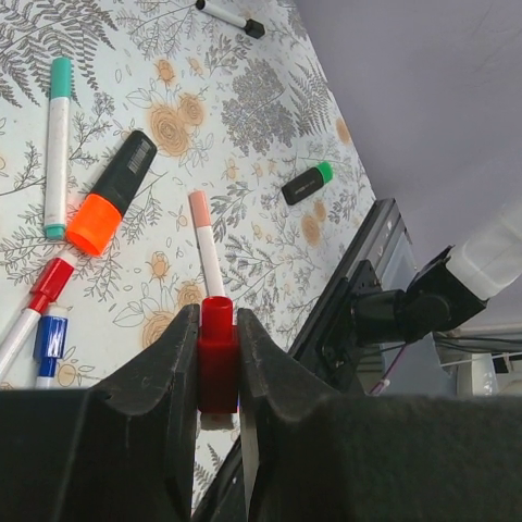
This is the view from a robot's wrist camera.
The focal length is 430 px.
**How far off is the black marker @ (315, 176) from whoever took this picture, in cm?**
Approx. 50.2 cm

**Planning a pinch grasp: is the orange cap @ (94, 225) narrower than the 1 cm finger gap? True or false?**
False

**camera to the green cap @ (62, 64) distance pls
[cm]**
Approx. 27.7 cm

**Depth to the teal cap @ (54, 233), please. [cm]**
Approx. 25.2 cm

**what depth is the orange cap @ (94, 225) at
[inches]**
Approx. 10.3 in

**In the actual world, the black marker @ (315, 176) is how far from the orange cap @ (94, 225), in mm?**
Approx. 316 mm

